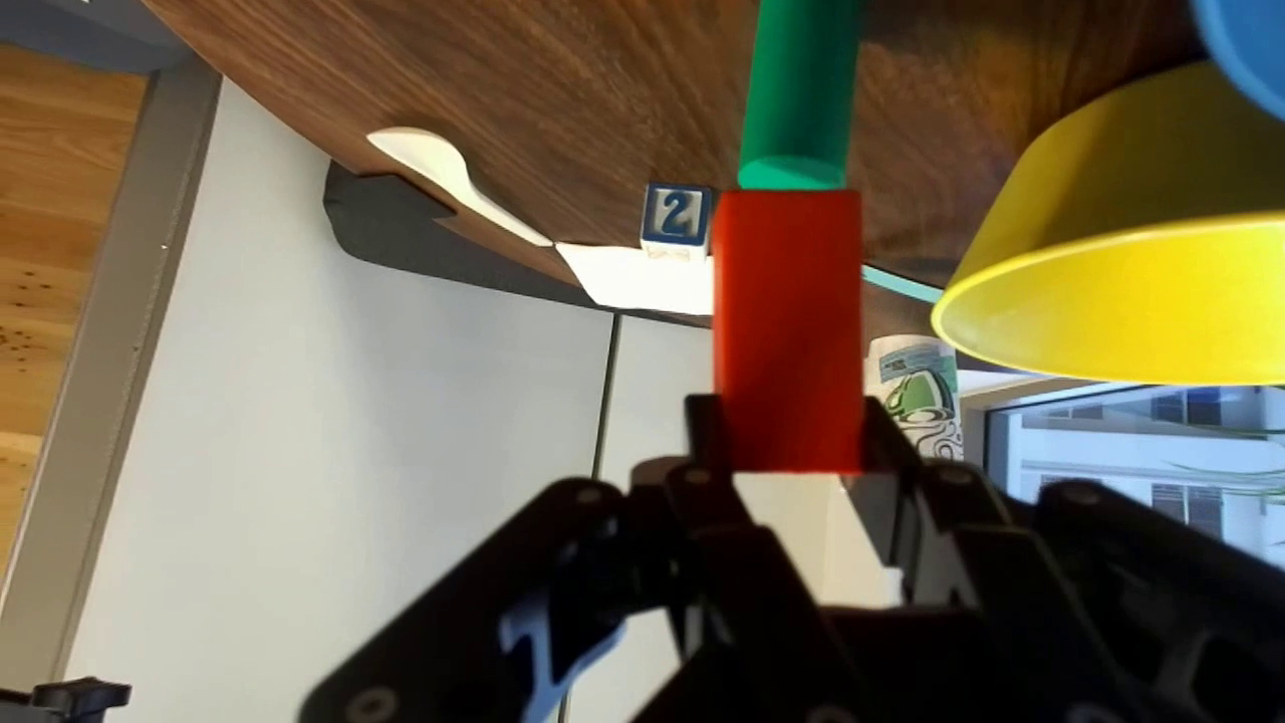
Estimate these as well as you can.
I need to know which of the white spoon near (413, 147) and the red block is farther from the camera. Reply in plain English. As for the white spoon near (413, 147) and the red block, the farther away is the white spoon.
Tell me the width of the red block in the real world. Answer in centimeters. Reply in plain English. Width-wise, the red block comes in at 3.0 centimetres.
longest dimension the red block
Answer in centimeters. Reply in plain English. The span of the red block along its longest direction is 5.9 centimetres.
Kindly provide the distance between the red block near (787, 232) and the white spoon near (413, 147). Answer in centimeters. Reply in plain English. Straight-line distance, the red block near (787, 232) to the white spoon near (413, 147): 22.6 centimetres.
